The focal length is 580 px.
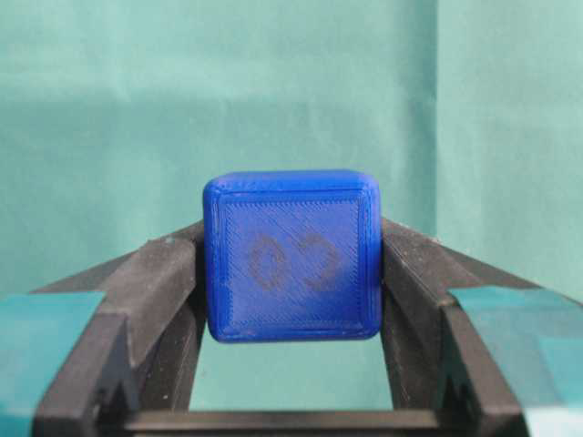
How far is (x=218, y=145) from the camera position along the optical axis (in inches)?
11.97

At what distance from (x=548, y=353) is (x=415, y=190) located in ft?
0.729

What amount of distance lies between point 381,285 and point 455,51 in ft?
0.695

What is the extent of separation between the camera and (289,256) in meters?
0.132

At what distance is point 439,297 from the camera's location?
102 millimetres

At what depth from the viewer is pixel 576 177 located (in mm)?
308

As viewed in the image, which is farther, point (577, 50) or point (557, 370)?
point (577, 50)

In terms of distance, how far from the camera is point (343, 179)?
13.3 centimetres

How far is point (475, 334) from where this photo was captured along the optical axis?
0.298 feet

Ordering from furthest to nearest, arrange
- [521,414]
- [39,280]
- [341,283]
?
[39,280] > [341,283] > [521,414]

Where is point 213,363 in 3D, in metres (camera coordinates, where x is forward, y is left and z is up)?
(0.302, 0.035, -0.078)

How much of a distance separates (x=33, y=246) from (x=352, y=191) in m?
0.225

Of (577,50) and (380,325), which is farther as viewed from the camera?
(577,50)

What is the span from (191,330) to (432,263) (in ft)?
0.195

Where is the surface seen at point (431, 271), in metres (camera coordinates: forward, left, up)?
(0.114, -0.030, -0.011)

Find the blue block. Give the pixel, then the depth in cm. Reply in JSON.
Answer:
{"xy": [291, 256], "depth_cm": 13.2}

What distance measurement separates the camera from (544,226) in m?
0.307

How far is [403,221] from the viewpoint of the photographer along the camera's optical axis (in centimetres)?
30.6
